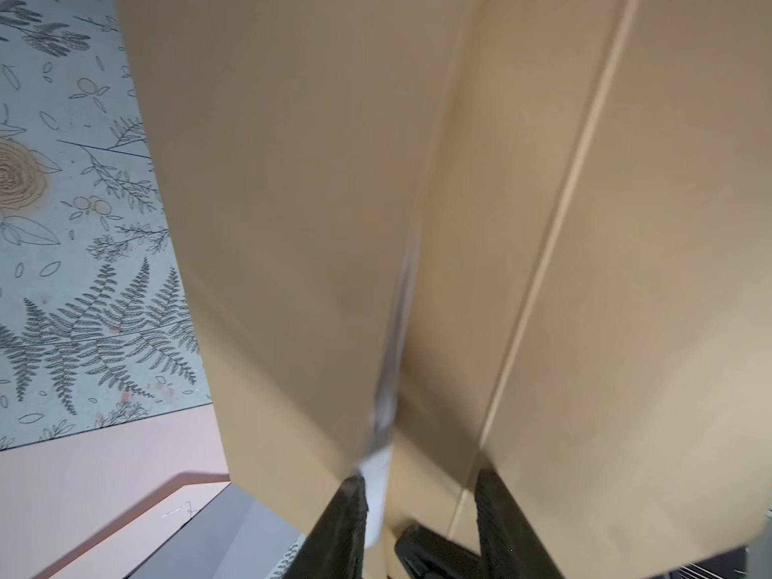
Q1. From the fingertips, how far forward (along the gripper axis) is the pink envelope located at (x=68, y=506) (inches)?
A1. about 3.3 in

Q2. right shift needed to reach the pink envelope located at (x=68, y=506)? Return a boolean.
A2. false

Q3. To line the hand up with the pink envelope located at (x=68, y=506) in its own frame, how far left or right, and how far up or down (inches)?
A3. left 9.6 in, down 5.4 in

